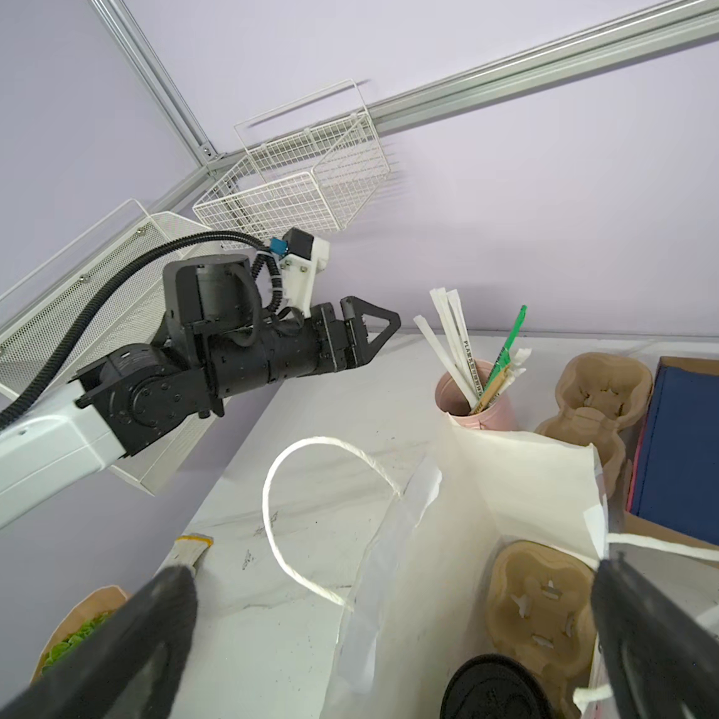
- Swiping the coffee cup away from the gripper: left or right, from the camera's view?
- Right
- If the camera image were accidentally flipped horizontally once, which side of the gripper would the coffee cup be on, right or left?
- Left
